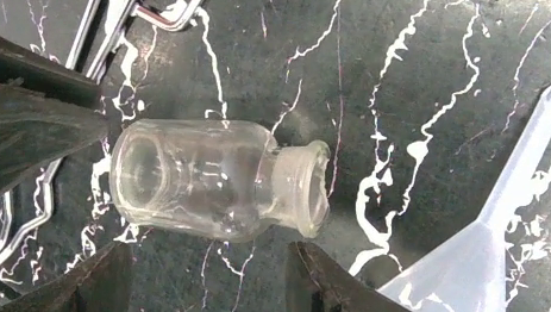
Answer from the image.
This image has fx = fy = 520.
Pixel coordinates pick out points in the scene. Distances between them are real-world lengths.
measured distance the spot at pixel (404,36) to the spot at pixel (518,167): 2 inches
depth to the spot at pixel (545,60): 7 inches
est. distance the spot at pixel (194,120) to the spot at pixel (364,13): 3 inches
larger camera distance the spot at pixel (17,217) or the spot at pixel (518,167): the spot at pixel (17,217)
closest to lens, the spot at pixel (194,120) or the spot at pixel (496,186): the spot at pixel (496,186)
